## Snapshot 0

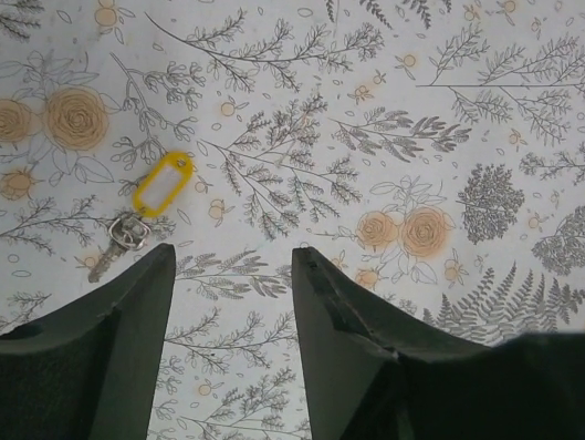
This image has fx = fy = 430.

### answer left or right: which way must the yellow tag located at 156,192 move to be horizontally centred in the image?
Right.

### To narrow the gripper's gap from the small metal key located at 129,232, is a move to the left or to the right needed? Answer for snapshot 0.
Left.

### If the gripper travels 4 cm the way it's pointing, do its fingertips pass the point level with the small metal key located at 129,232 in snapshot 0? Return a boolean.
False

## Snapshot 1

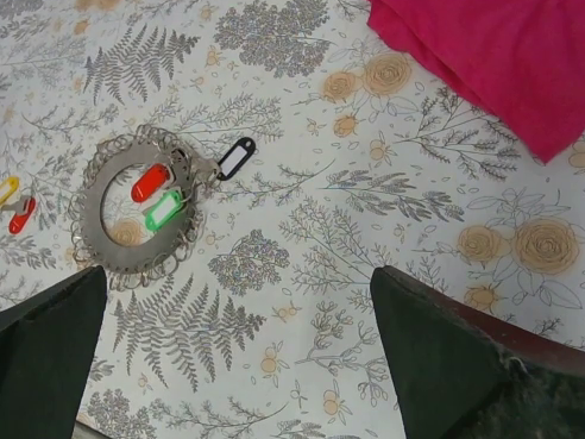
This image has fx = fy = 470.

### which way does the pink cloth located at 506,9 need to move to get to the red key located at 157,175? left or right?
Left.

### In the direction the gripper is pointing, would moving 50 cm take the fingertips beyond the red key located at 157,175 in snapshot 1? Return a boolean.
True

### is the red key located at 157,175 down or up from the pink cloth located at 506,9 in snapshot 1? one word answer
Down.

